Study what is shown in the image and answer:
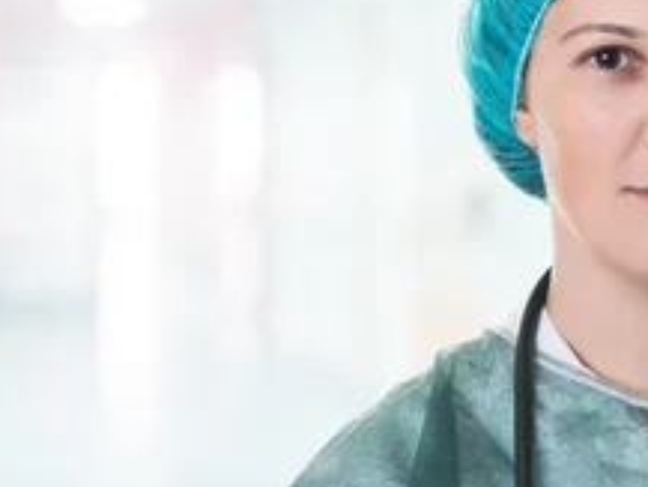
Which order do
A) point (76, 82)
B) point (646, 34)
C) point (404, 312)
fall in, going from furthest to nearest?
point (404, 312), point (76, 82), point (646, 34)

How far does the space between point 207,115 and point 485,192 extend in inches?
28.0

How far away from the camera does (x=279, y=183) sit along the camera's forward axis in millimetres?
3686

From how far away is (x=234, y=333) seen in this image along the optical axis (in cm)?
302

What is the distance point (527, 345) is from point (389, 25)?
3225 millimetres

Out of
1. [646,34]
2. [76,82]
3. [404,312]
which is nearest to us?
[646,34]

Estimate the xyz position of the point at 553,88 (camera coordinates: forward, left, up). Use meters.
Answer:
(0.85, -0.13, 0.09)

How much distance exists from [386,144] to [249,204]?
2.87 feet

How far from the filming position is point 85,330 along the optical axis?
2.90 meters

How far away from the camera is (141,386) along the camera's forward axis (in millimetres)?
2953

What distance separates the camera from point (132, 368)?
293cm

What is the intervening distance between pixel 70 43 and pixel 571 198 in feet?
6.59

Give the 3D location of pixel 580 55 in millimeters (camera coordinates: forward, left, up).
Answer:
(839, -146, 107)

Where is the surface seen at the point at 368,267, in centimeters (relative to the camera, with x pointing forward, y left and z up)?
(420, -13, -7)

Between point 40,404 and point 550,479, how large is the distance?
2248 mm

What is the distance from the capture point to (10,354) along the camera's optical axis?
2971 millimetres

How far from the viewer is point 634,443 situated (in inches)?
33.1

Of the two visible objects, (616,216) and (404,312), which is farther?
(404,312)

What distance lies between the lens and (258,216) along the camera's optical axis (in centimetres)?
337

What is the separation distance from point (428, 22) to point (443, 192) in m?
0.43

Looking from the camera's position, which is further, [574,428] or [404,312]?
[404,312]

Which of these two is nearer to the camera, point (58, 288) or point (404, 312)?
point (58, 288)

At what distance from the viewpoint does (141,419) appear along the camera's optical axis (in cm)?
296
